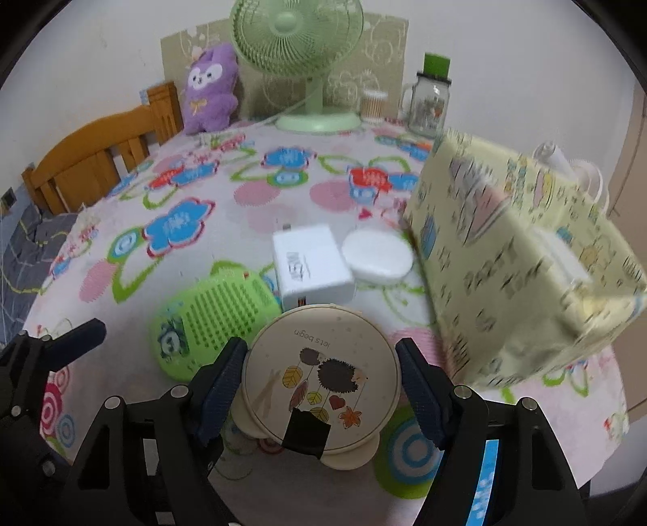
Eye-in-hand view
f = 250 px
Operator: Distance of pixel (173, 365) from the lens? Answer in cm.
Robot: 12.5 cm
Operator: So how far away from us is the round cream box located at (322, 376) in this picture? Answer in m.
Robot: 0.104 m
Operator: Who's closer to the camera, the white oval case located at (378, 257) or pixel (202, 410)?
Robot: Pixel (202, 410)
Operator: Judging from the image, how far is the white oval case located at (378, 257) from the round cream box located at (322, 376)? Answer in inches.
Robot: 3.8 in
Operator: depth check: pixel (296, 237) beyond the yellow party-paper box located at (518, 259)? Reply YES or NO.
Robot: YES
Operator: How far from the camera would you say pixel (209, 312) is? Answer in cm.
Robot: 15.1 cm
